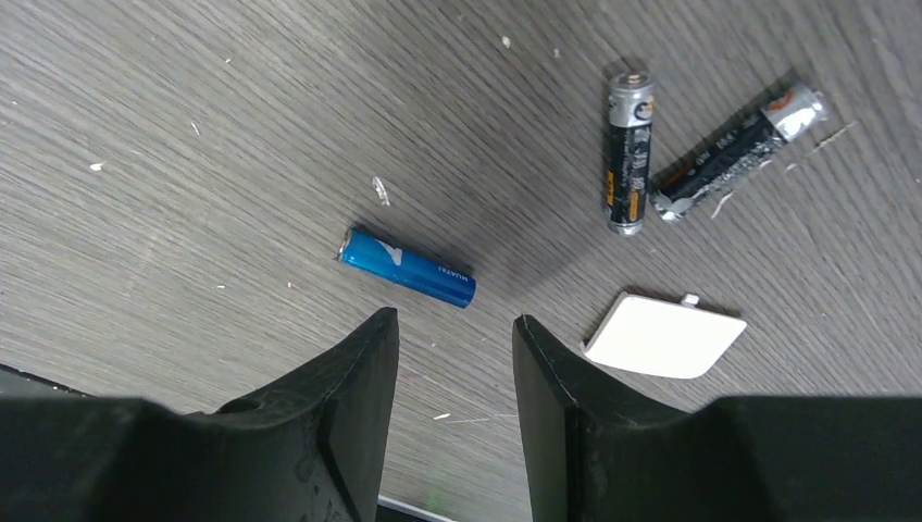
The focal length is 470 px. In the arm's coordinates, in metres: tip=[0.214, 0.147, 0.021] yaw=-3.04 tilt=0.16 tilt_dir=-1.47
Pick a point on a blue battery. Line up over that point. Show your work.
Blue battery: pixel (366, 252)
Where the gripper would land: (454, 308)
Gap right in the image ≈ -0.025 m
Gap up in the image ≈ 0.024 m
Image right, in the arm's axes = (cos(yaw), sin(yaw)) = (cos(-3.04), sin(-3.04)) = (-0.995, -0.101)
Image up, in the arm's axes = (-sin(yaw), cos(yaw)) = (0.101, -0.995)
Move = gap right × image right + gap up × image up = -0.025 × (-0.995, -0.101) + 0.024 × (0.101, -0.995) = (0.027, -0.021) m
New position = tip + move = (0.214, 0.147) + (0.027, -0.021) = (0.241, 0.126) m
Length of the move = √(0.027² + (-0.021)²) = 0.034 m
Already lined up (within 0.02 m)? 0.034 ≥ 0.02, so no
